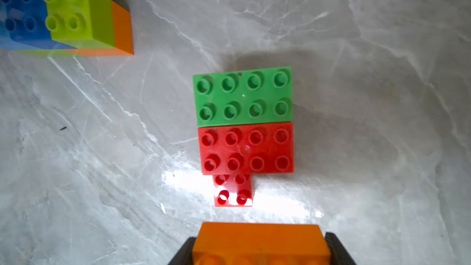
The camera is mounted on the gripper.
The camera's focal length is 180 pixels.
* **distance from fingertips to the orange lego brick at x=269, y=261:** 16 mm.
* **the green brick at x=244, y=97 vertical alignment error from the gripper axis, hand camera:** 61 mm up.
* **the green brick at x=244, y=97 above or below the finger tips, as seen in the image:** Above.
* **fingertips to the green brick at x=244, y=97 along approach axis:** 55 mm.
